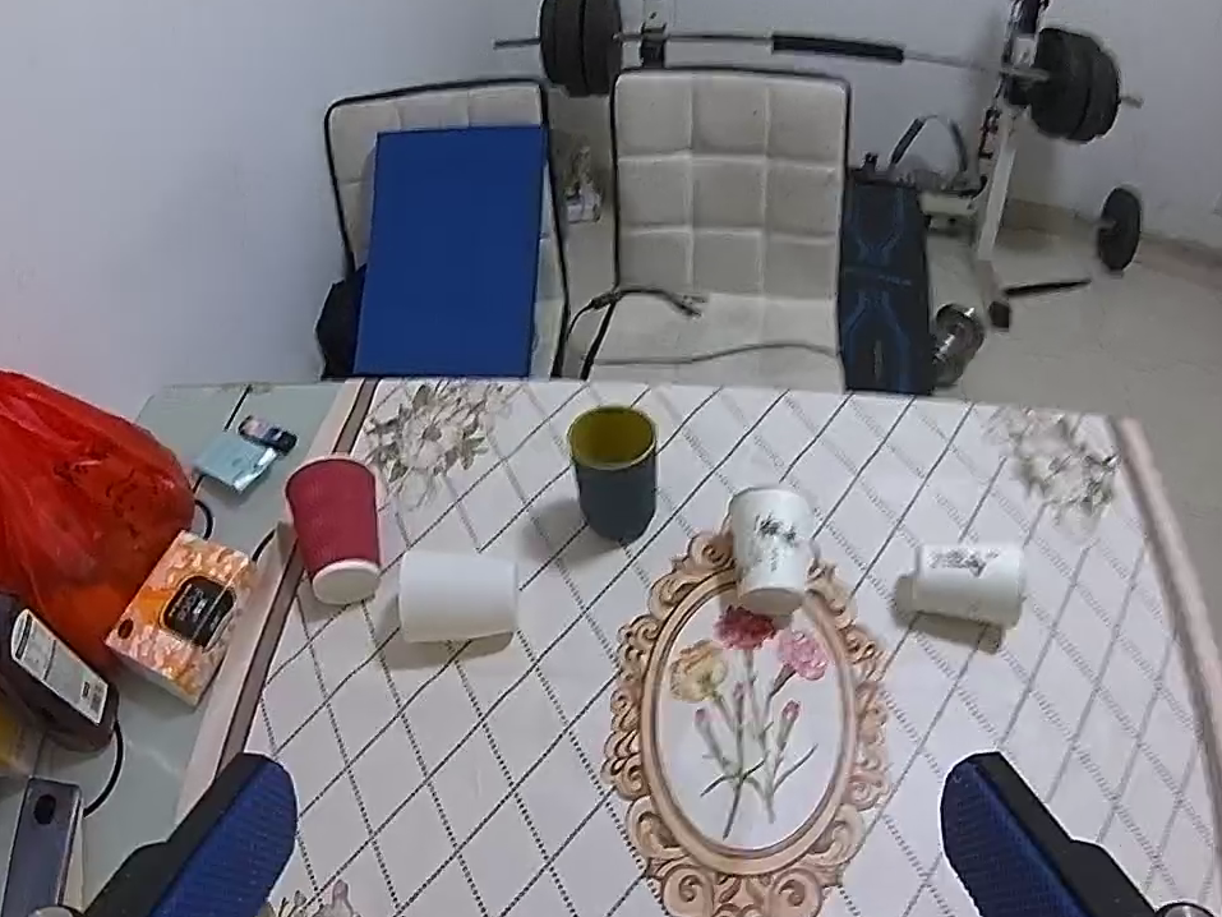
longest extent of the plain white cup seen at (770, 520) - 11.0 centimetres
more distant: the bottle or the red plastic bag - the red plastic bag
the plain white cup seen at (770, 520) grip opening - 6.8 centimetres
